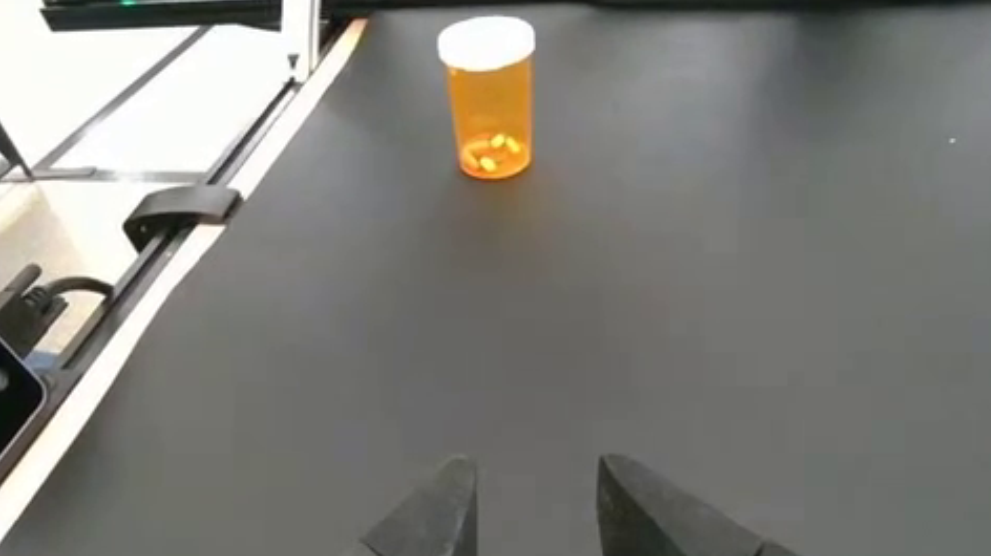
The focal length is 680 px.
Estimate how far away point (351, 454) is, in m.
0.242
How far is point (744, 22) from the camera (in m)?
0.449
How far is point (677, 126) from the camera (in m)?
0.369
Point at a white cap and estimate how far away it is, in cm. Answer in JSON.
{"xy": [483, 45], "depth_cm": 31.7}
